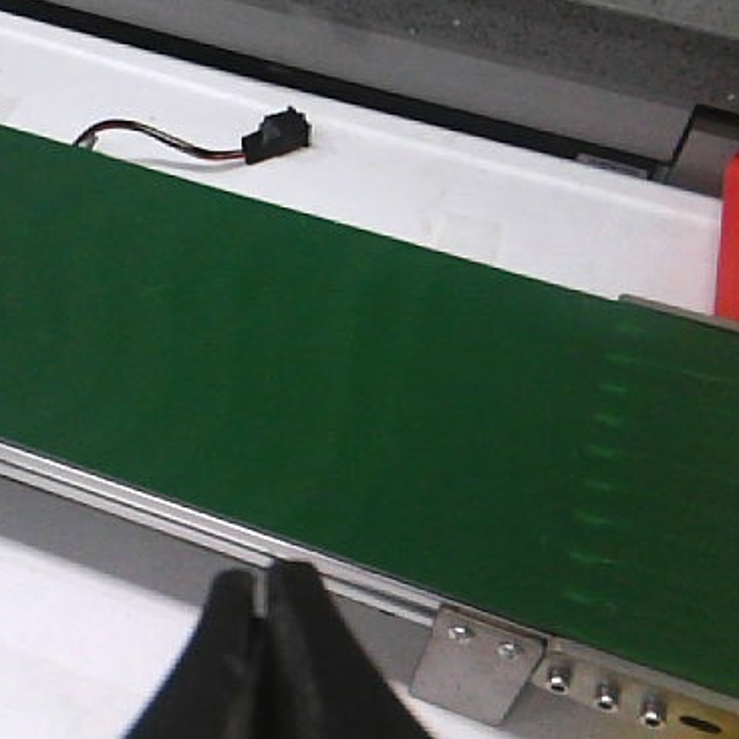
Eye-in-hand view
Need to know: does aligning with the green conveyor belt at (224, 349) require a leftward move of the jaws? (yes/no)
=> yes
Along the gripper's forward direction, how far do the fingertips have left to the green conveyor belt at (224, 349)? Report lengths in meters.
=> 0.249 m
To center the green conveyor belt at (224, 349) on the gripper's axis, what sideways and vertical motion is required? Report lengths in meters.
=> 0.017 m left and 0.049 m down
